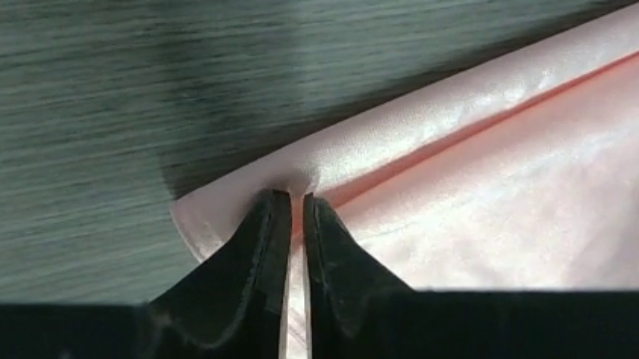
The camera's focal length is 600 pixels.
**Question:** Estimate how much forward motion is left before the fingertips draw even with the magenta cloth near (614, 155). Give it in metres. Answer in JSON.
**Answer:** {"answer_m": 0.033}

